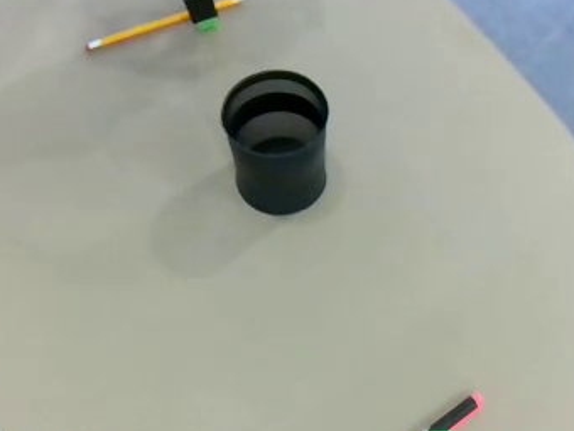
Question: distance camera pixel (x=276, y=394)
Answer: around 46.7 cm

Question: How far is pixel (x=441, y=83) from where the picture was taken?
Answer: around 59.8 cm

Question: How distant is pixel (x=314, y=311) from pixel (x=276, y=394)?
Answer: around 7.5 cm

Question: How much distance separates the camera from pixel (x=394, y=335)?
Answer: around 48.5 cm

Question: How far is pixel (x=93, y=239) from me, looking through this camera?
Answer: around 53.6 cm

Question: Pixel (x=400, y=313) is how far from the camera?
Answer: around 49.3 cm

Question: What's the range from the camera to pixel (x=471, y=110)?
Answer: around 58.2 cm

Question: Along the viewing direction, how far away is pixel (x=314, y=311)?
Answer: around 49.6 cm

